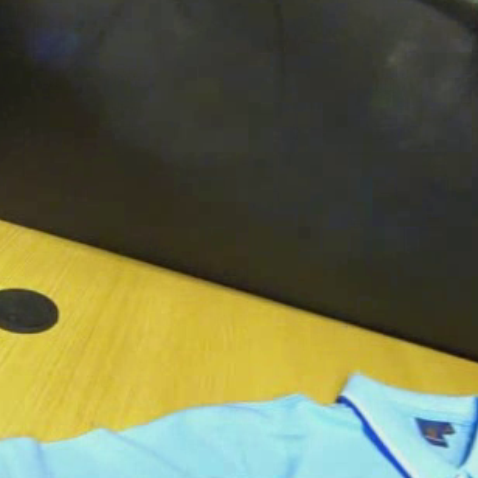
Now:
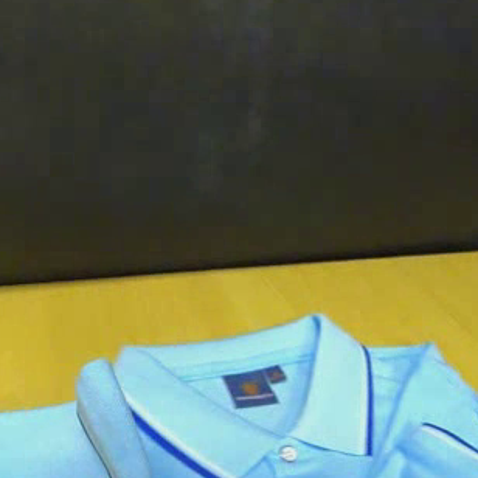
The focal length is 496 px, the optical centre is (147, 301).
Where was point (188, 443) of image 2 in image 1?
[401, 455]
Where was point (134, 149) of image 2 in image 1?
[407, 226]
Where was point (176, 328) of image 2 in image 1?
[379, 372]
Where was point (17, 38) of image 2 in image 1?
[374, 109]
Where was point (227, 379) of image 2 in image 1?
[418, 420]
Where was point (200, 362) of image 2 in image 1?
[404, 403]
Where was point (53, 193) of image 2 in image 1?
[335, 235]
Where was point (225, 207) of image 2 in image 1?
[441, 292]
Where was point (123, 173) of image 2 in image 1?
[391, 240]
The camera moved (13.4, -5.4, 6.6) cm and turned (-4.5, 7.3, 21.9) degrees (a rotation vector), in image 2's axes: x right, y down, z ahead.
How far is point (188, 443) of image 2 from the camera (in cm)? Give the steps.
Match in image 1: (401, 455)
Lens distortion: too large to triangulate
Depth by eye ≈ 24.3 cm
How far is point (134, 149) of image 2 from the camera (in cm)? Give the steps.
Match in image 1: (407, 226)
Lens distortion: too large to triangulate
Depth by eye ≈ 32.7 cm
